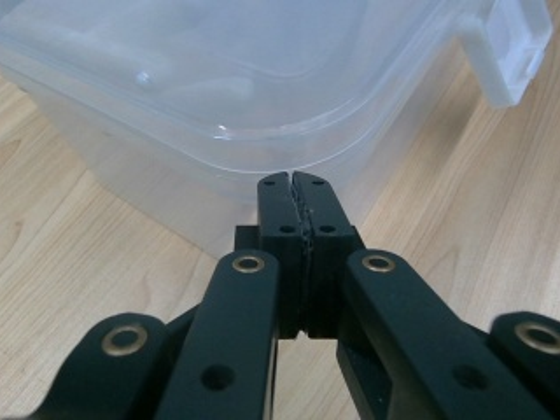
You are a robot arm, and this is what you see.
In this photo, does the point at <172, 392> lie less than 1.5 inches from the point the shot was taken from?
no
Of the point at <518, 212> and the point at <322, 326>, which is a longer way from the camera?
point at <518, 212>
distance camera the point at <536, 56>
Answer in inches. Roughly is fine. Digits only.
8
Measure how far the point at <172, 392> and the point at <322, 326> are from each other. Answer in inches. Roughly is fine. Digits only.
2
